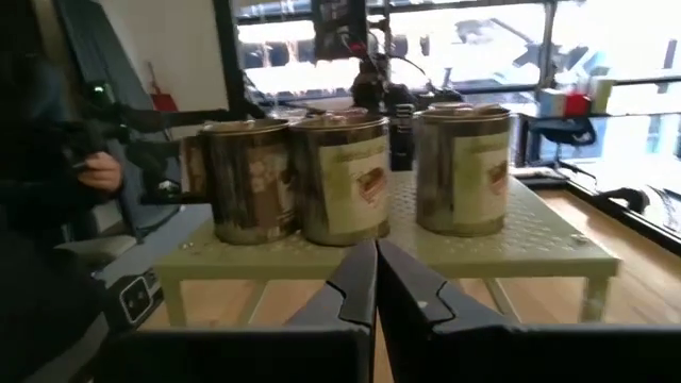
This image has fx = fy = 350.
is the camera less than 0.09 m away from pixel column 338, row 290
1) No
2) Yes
2
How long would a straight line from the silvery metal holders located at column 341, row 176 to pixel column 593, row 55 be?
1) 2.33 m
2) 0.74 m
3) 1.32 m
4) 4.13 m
4
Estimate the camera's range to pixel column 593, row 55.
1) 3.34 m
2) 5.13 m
1
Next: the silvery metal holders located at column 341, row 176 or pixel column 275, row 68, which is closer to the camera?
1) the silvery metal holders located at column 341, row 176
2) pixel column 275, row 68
1
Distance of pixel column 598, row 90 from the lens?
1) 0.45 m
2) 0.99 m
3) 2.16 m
3
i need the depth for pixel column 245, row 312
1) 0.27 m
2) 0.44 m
2
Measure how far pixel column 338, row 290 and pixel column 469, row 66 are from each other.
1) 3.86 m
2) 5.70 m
1
